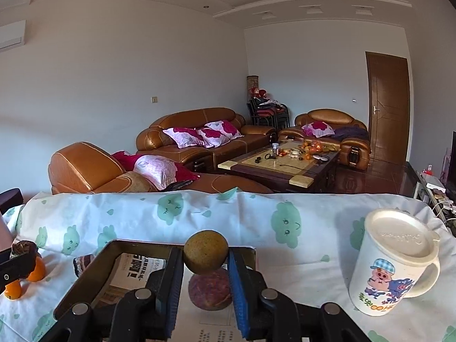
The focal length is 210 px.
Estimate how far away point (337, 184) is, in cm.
223.3
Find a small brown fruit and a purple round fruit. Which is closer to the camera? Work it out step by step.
Small brown fruit: at (205, 250), depth ≈ 10.5 cm
Purple round fruit: at (209, 293), depth ≈ 18.8 cm
Compare the depths: 10.5 < 18.8
Answer: small brown fruit
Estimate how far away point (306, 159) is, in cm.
167.3
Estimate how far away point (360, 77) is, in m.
2.560
